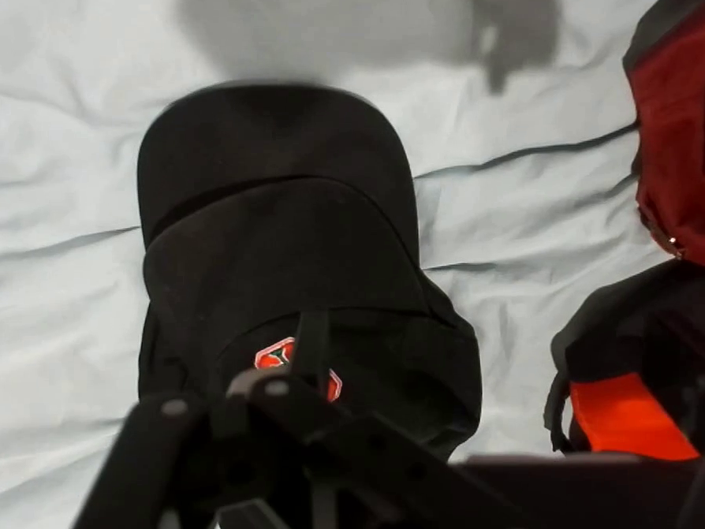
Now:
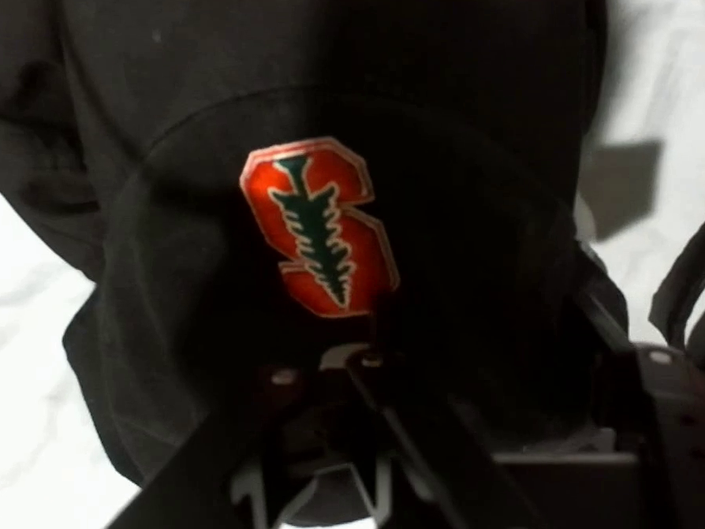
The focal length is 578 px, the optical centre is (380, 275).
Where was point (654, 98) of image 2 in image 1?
[504, 333]
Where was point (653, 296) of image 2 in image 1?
[542, 416]
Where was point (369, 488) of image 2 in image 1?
on the gripper
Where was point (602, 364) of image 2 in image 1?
on the gripper
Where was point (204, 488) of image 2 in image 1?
on the gripper
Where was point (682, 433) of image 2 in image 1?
on the gripper
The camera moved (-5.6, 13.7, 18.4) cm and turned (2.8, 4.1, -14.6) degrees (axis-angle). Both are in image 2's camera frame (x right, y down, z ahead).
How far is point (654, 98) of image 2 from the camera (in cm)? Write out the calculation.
Match in image 1: (504, 333)
Lens distortion: small
With the camera's turn undone = (504, 333) rotated by (-2.8, -4.1, 14.6) degrees = (440, 385)
Shift in y = 385 - 98 = 287 px
Pixels from centre = 385 - 275 = 110 px
Depth = (focal length * move down - pixels from centre * move ahead) / shift = (578 * 13.7 - 110 * 18.4) / 287 = (7918.6 - 2024) / 287 = 5894.6 / 287 = 20.5 cm
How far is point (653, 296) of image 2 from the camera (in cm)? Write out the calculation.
Match in image 1: (542, 416)
Lens distortion: small
With the camera's turn undone = (542, 416) rotated by (-2.8, -4.1, 14.6) degrees = (457, 475)
Shift in x = 457 - 653 = -196 px
Pixels from centre = 457 - 380 = 77 px
Depth = (focal length * move right - pixels from centre * move ahead) / shift = (578 * (-5.6) - 77 * 18.4) / (-196) = (-3236.8 - 1416.8) / (-196) = -4653.6 / (-196) = 23.7 cm
